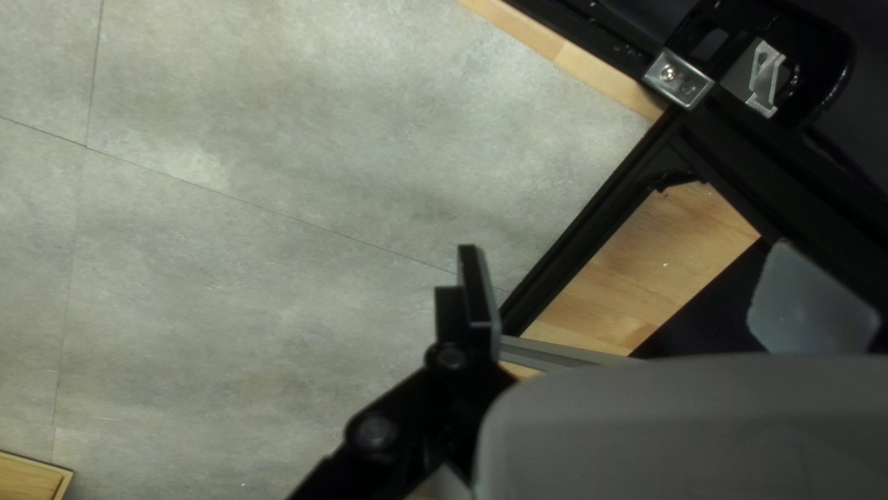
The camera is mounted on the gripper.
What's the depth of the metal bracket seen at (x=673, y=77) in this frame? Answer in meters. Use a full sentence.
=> The camera sees the metal bracket seen at (x=673, y=77) at a depth of 0.292 meters.
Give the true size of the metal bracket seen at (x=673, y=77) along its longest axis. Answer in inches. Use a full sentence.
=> The true length of the metal bracket seen at (x=673, y=77), not its pixel size, is 1.4 inches.
